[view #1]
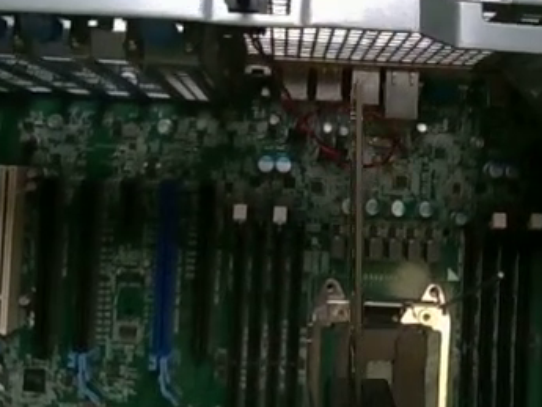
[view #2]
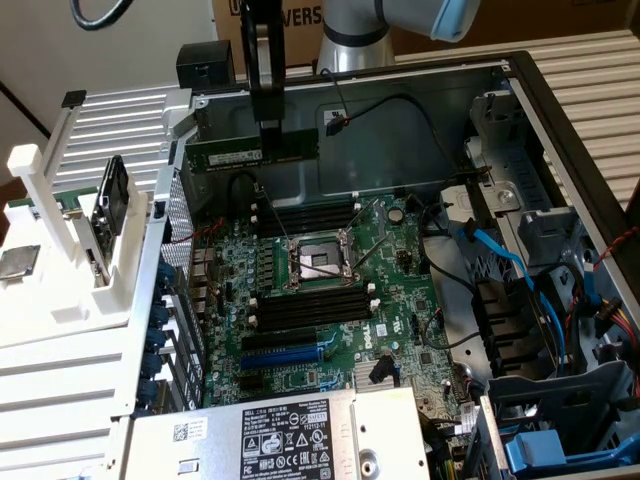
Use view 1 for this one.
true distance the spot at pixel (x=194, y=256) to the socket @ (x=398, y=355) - 12.4 centimeters
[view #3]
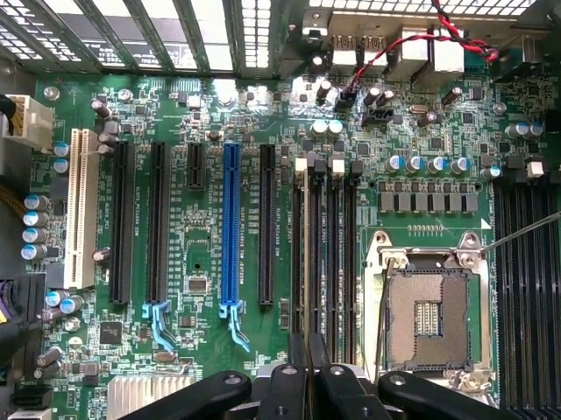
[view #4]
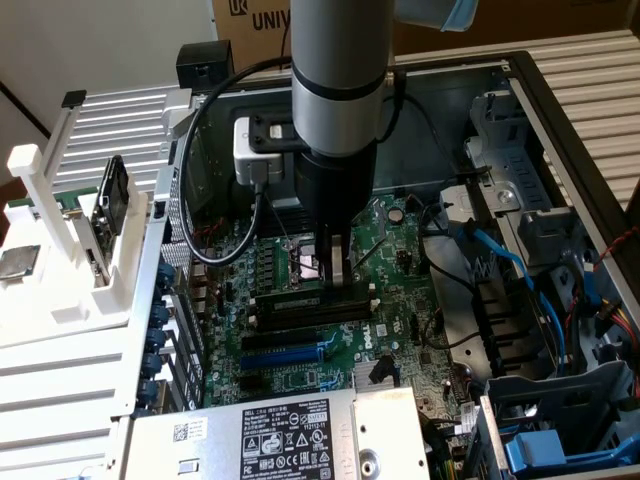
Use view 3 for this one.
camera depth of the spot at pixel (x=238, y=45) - 17.5 centimeters
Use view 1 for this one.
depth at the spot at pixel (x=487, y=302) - 33.7 centimeters
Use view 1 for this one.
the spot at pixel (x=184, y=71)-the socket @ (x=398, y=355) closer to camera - the spot at pixel (x=184, y=71)
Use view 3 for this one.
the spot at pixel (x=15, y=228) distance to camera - 19.1 centimeters
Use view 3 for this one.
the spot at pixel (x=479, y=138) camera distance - 21.6 centimeters
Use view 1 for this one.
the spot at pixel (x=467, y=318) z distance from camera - 33.9 centimeters
